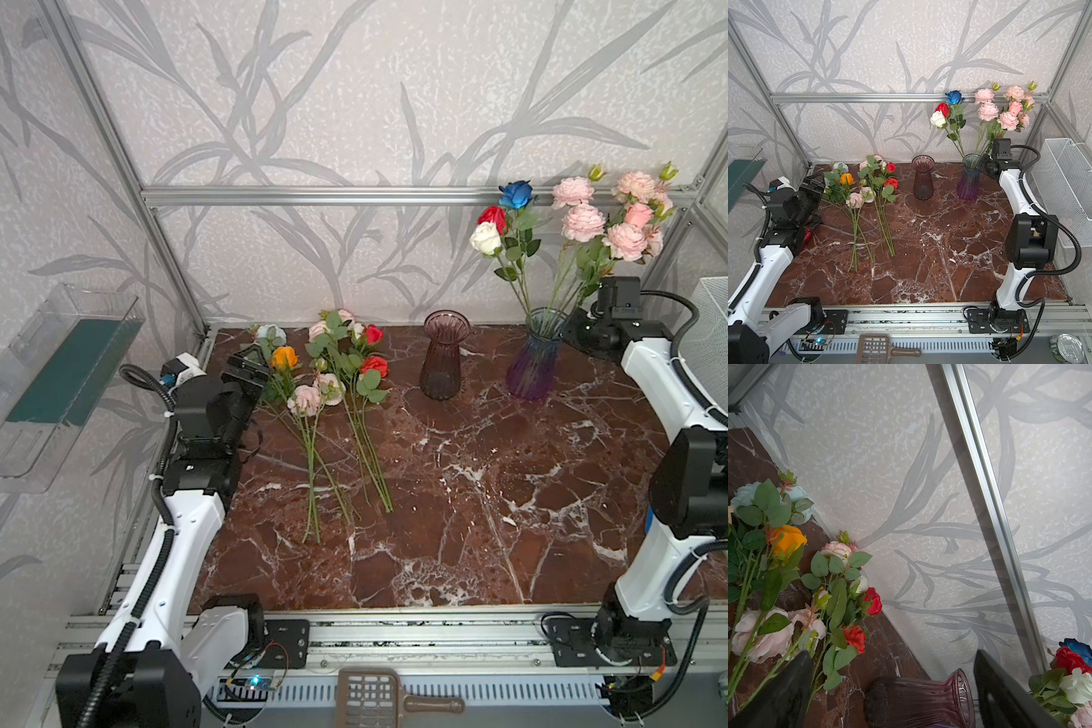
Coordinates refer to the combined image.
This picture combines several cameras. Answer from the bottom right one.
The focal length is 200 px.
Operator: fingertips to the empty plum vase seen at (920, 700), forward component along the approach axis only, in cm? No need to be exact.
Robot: ~17 cm
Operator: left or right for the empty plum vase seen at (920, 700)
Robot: right
